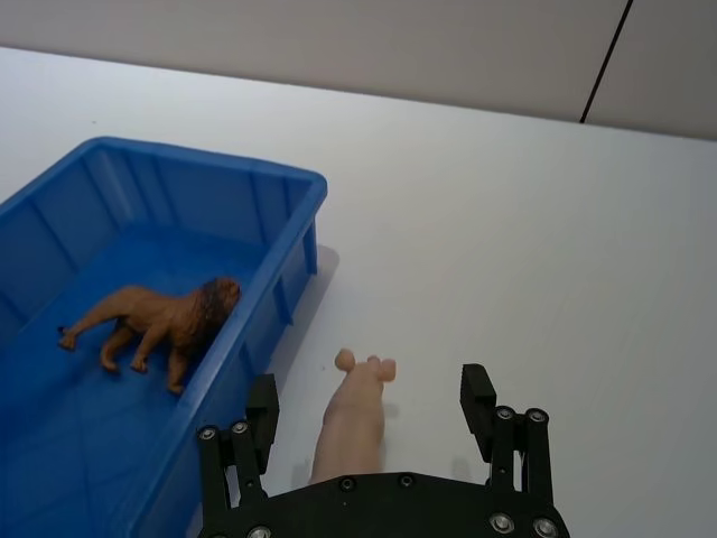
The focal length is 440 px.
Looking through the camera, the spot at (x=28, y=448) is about 9.1 inches away.
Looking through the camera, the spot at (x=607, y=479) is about 9.0 inches away.
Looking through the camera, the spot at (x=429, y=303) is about 12.2 inches away.
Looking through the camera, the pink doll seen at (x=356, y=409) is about 7.8 inches away.
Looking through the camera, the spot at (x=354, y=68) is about 19.5 inches away.
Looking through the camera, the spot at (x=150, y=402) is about 9.8 inches away.
